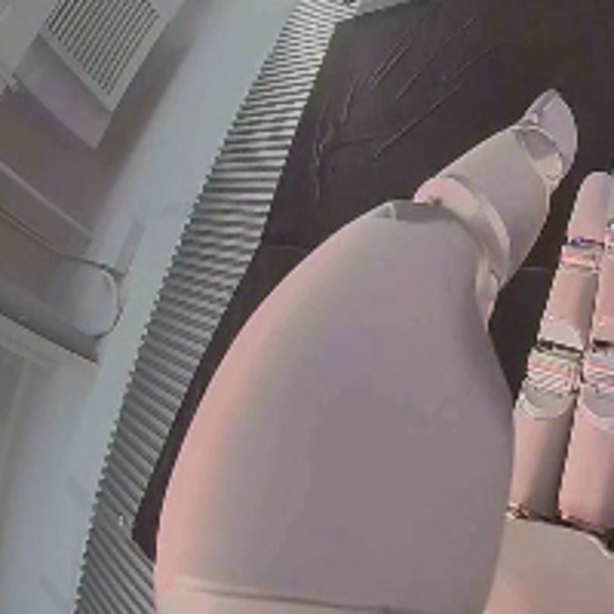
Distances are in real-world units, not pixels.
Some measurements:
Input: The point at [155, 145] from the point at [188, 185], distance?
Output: 0.42 metres.
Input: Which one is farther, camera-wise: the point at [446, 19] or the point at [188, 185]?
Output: The point at [188, 185].
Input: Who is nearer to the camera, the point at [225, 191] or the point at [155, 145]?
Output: The point at [225, 191].
